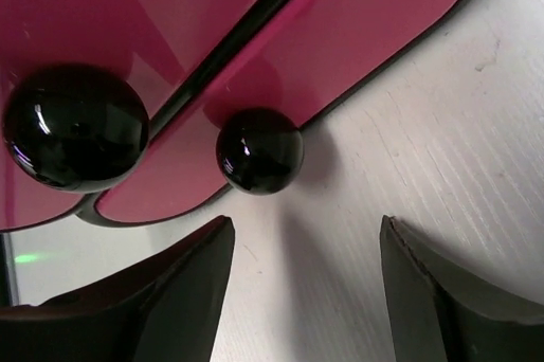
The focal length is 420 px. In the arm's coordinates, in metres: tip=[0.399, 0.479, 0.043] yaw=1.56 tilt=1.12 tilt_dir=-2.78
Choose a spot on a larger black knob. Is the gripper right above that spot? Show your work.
Larger black knob: at (75, 126)
Spot straight below the gripper: (336, 225)
Offset right in the picture ≈ 0.000 m
Offset up in the picture ≈ 0.021 m
Picture right, in the arm's axes = (cos(yaw), sin(yaw)) = (cos(1.56), sin(1.56)) = (0.011, 1.000)
Picture up, in the arm's axes = (-sin(yaw), cos(yaw)) = (-1.000, 0.011)
Move = offset right * picture right + offset up * picture up = 0.000 * (0.011, 1.000) + 0.021 * (-1.000, 0.011) = (-0.021, 0.000) m
Goal = tip + move = (0.399, 0.479) + (-0.021, 0.000) = (0.378, 0.479) m
Distance to move = sqrt((-0.021)^2 + 0.000^2) = 0.021 m
Lined up (within 0.02 m)? 0.021 >= 0.02, so no
